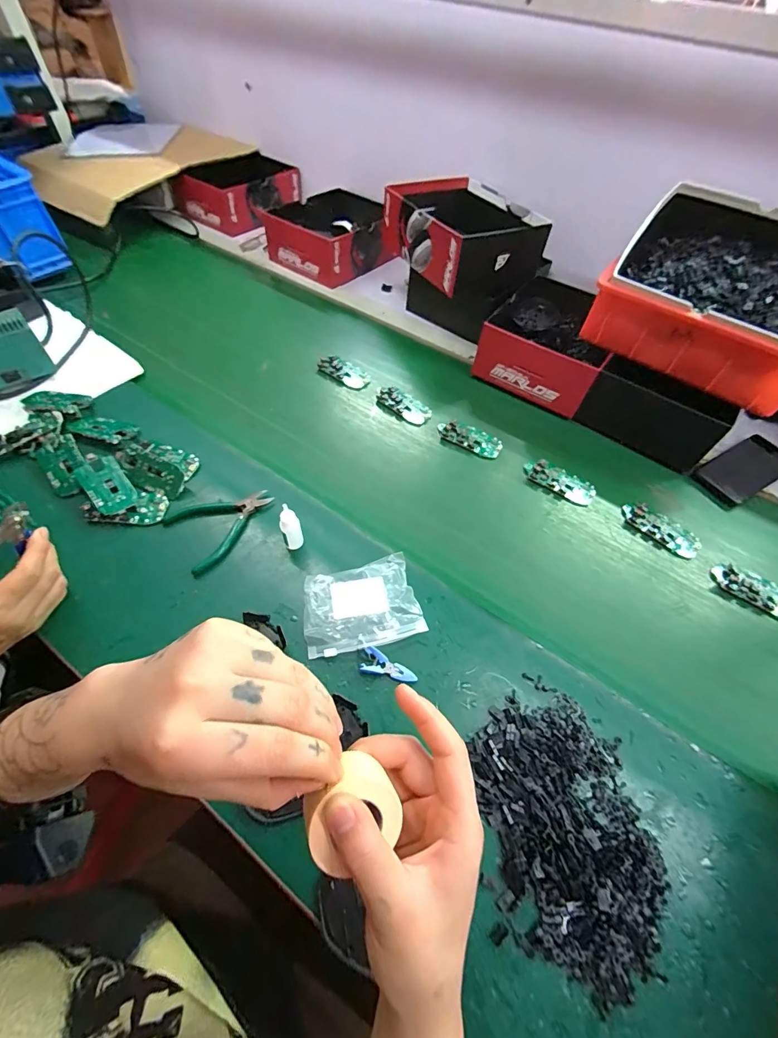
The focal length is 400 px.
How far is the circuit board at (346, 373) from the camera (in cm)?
67.8
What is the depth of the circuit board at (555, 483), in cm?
56.8
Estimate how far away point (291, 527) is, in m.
0.448
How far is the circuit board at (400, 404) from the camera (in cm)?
64.2
